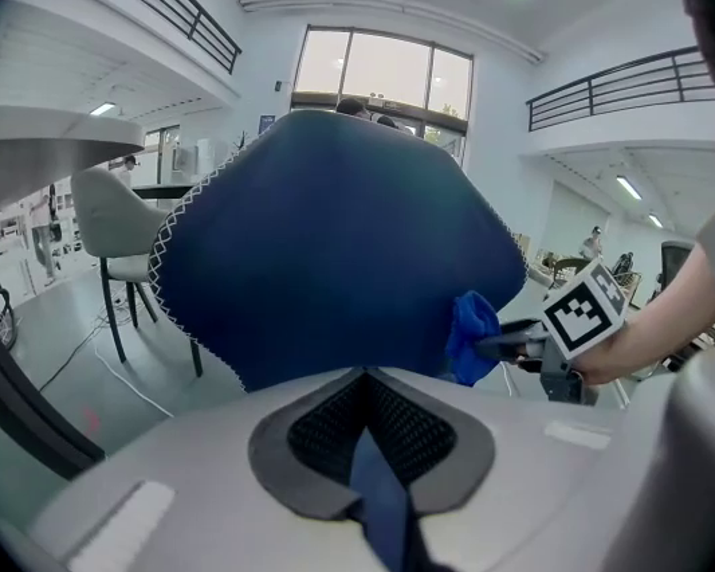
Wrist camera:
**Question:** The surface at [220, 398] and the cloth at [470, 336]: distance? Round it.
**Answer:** 88 cm.

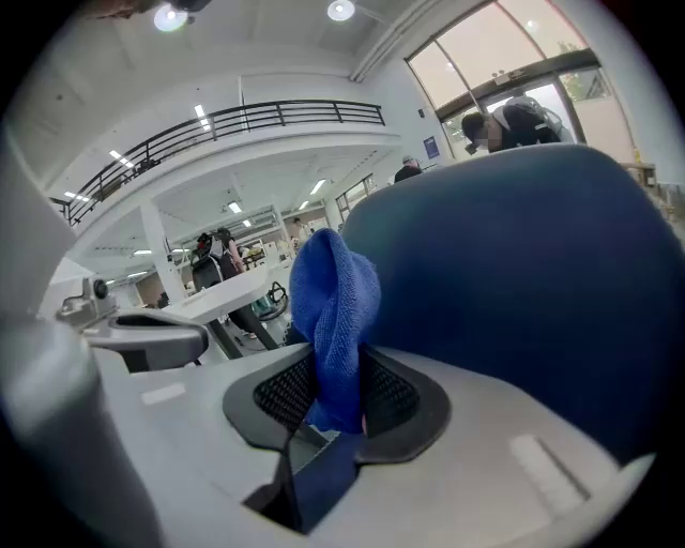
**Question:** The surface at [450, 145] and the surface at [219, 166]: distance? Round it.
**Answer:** 445 cm.

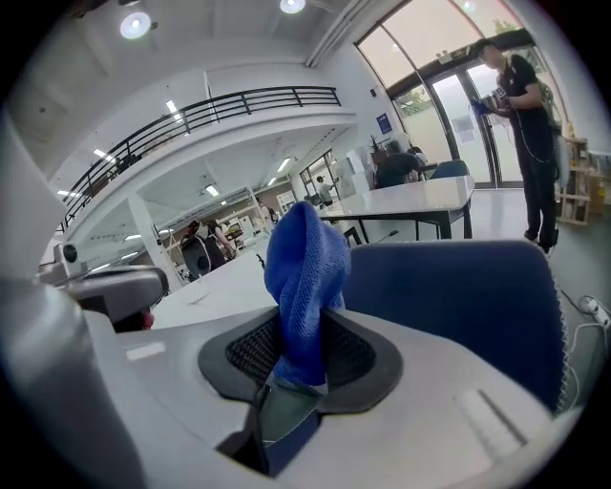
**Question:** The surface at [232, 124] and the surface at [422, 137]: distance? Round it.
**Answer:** 398 cm.

